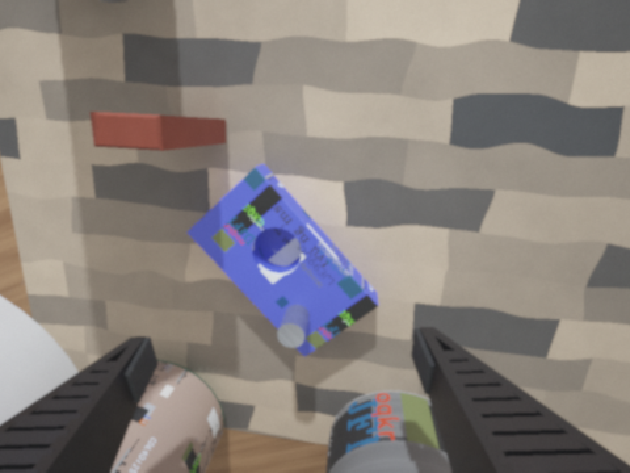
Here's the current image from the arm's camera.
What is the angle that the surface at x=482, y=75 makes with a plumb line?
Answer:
90°
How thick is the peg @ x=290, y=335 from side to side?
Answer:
11 mm
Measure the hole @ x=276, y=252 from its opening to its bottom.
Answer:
11 mm
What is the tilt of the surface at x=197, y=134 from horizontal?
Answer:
90°
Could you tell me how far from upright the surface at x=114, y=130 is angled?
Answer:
90°
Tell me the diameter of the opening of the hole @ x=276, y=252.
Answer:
21 mm
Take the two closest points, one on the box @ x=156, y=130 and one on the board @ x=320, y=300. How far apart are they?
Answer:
17 mm
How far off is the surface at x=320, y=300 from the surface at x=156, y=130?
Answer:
91 mm
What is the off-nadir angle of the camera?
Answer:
18°
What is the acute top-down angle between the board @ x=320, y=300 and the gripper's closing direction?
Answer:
50°
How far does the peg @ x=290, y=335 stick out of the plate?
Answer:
16 mm
